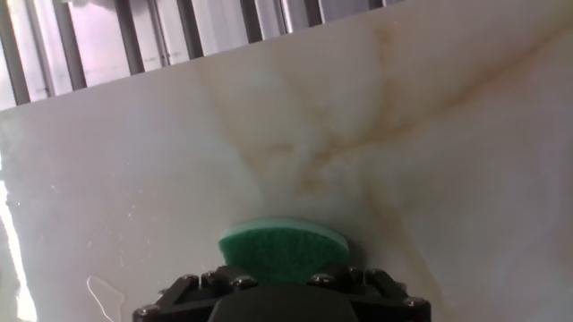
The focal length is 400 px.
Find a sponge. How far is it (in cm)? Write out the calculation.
Pixel: (279, 249)
Opposite edges: (221, 251), (348, 251)
Size in the image = 348 - 221 = 127 px
Real size ~ 6.8 cm
Depth = focal length * real size / size in the image = 400 * 6.8 / 127 = 21.4 cm
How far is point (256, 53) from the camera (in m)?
0.262
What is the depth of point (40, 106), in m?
0.268
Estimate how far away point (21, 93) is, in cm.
26.9
